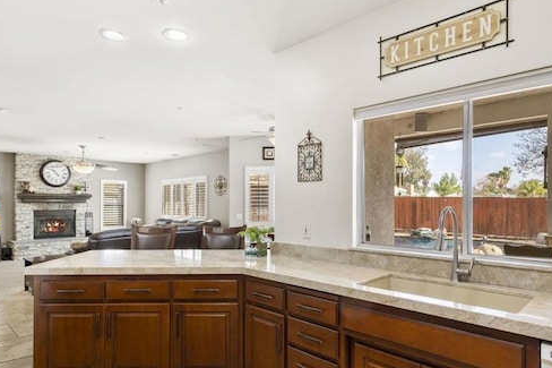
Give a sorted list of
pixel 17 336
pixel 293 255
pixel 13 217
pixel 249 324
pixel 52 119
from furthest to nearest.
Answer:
pixel 13 217
pixel 52 119
pixel 17 336
pixel 293 255
pixel 249 324

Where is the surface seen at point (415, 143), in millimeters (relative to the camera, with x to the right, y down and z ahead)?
(1030, -297, 2678)

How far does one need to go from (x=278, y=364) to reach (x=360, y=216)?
1.19m

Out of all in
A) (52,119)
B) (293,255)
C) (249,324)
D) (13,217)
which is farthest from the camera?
(13,217)

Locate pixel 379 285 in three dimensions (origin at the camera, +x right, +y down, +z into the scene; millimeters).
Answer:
(652, 644, 2244)

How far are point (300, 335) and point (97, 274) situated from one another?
4.83 feet

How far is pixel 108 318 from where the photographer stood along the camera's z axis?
2496 mm

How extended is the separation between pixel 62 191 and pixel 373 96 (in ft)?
32.8

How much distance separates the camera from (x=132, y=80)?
4.10 meters

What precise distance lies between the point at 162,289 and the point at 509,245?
2281mm

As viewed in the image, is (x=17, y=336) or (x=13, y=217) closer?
(x=17, y=336)

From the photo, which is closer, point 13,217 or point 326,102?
point 326,102

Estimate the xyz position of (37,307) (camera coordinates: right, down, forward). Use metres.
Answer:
(-1.69, 0.87, 2.50)

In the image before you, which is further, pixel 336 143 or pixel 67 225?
pixel 67 225

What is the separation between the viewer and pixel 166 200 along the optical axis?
10773mm

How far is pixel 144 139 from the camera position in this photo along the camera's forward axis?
7.62 metres

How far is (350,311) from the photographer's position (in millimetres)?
1941

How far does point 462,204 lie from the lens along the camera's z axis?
2301 millimetres

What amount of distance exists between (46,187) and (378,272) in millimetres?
10099

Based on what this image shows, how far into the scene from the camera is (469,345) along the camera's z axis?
1.52 metres

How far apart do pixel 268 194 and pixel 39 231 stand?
6631 millimetres

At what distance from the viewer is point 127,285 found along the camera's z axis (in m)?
2.51

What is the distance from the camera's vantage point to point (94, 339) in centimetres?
250
